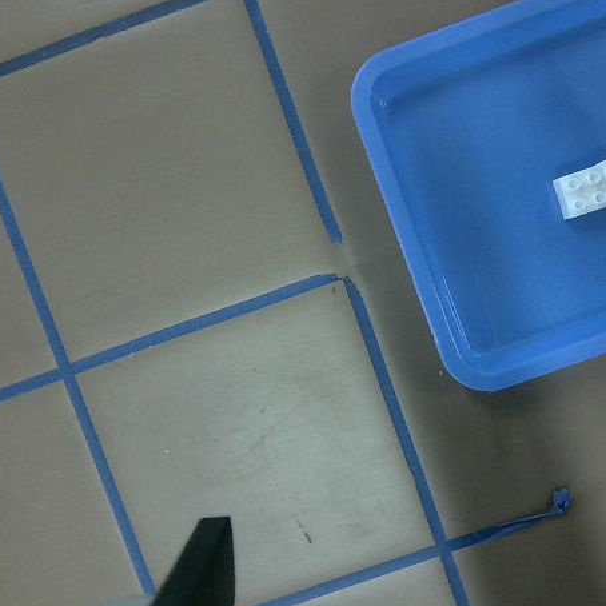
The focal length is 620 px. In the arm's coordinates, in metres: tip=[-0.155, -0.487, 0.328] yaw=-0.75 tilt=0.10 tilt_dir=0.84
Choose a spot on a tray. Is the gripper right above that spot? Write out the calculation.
Tray: at (517, 96)
Where the gripper would land: (397, 364)
Gap right in the picture ≈ 0.097 m
Gap up in the picture ≈ 0.210 m
Picture right, in the arm's axes = (cos(yaw), sin(yaw)) = (cos(-0.75), sin(-0.75)) = (0.732, -0.682)
Picture up, in the arm's axes = (-sin(yaw), cos(yaw)) = (0.682, 0.732)
Move = gap right × picture right + gap up × picture up = 0.097 × (0.732, -0.682) + 0.210 × (0.682, 0.732) = (0.214, 0.088) m
Target = tip + move = (-0.155, -0.487) + (0.214, 0.088) = (0.059, -0.399) m
Length of the move = √(0.214² + 0.088²) = 0.231 m
Lined up (within 0.02 m)? 0.231 ≥ 0.02, so no
